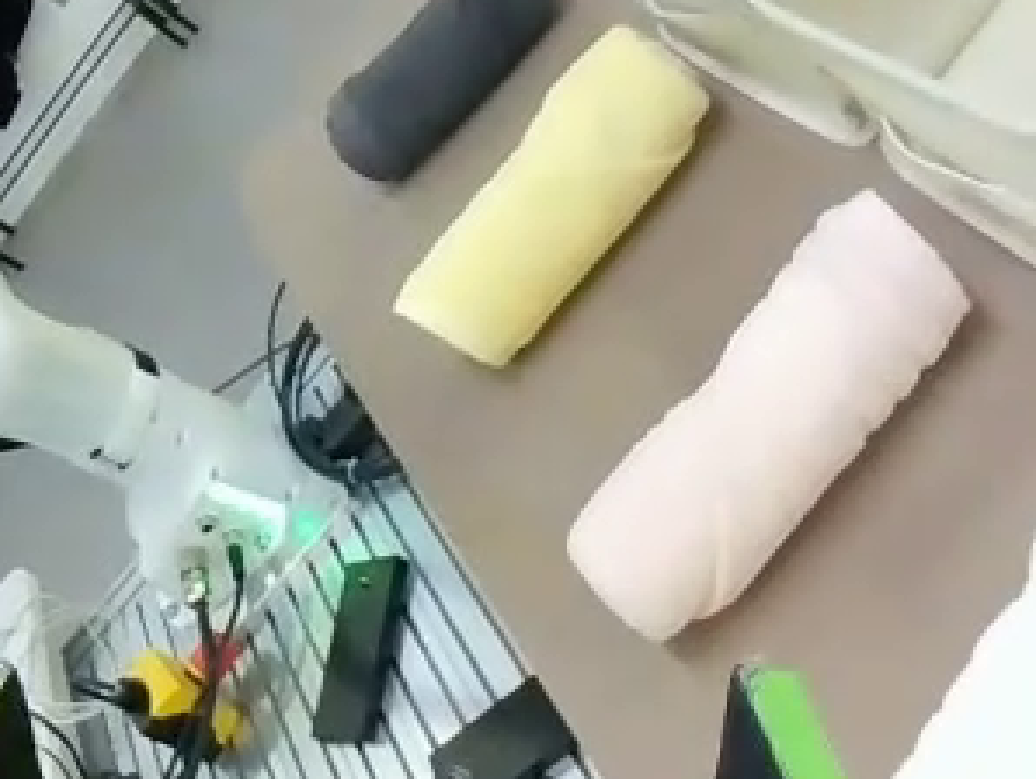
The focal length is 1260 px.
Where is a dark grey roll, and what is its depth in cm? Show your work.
Pixel: (474, 33)
Endpoints: (409, 28), (482, 102)
Size in pixels = sqrt((482 - 409)**2 + (102 - 28)**2) = 104 px
Real size ~ 7.8 cm
Depth = focal length * real size / size in pixels = 1260 * 7.8 / 104 = 94.5 cm
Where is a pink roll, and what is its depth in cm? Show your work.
Pixel: (860, 311)
Endpoints: (614, 611), (920, 237)
Size in pixels = sqrt((920 - 614)**2 + (611 - 237)**2) = 483 px
Real size ~ 21.6 cm
Depth = focal length * real size / size in pixels = 1260 * 21.6 / 483 = 56.3 cm
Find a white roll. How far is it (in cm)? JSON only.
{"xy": [1030, 763], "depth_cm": 36.2}
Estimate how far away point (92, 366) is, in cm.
102.8
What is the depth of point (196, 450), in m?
1.081
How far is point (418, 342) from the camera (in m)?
0.868
